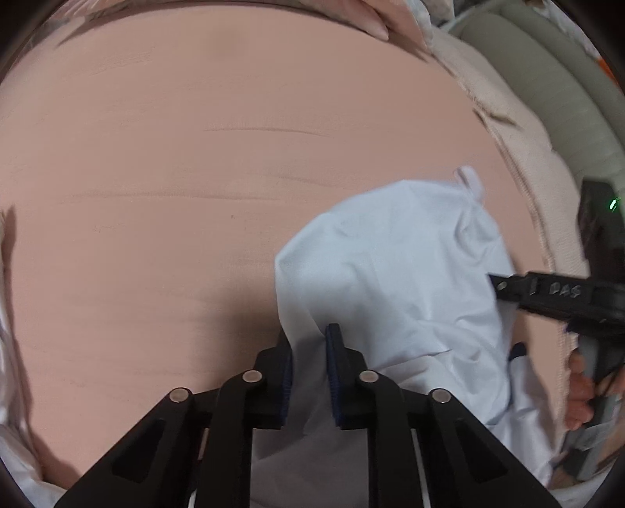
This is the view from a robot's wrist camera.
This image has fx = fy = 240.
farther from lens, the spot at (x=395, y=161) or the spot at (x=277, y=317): the spot at (x=395, y=161)
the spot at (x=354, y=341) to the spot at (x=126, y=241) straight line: 11.4 centimetres
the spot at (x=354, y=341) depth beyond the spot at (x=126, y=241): 2.7 centimetres
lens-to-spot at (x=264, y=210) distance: 10.5 centimetres
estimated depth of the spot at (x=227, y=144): 10.7 centimetres
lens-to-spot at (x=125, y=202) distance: 8.6 centimetres
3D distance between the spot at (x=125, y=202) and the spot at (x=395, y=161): 15.6 centimetres
